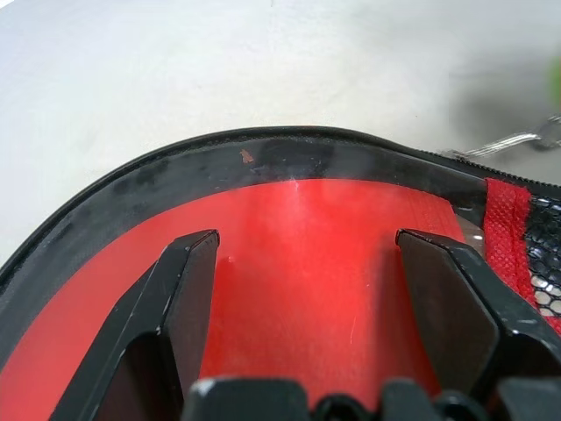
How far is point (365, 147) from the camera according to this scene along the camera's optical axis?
0.12m

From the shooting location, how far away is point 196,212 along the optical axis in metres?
0.13

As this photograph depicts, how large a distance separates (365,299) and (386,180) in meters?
0.04

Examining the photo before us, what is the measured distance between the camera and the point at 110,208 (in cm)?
12.5

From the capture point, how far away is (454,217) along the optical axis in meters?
0.11

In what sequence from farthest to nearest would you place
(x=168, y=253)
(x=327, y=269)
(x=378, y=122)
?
1. (x=378, y=122)
2. (x=327, y=269)
3. (x=168, y=253)

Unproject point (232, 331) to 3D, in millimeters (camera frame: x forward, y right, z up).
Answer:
(99, -14, -34)

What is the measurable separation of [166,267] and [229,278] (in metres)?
0.04

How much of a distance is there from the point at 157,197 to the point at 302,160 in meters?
0.06

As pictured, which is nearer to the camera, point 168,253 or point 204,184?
point 168,253

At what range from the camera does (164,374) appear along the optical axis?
6.2cm

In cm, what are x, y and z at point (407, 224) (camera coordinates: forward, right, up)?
(11.3, 4.1, -0.4)

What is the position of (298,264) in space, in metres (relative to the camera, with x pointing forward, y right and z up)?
(0.110, 0.006, -0.016)

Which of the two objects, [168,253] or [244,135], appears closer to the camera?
[168,253]

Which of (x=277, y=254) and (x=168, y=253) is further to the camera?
(x=277, y=254)

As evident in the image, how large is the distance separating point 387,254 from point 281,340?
4.2 cm

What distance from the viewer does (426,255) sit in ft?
0.29

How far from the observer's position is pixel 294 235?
11.7 centimetres

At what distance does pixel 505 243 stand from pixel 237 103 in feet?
0.46

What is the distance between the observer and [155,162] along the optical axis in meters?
0.13

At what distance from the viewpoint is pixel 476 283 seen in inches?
2.63

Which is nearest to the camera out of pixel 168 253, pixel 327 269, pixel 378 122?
pixel 168 253
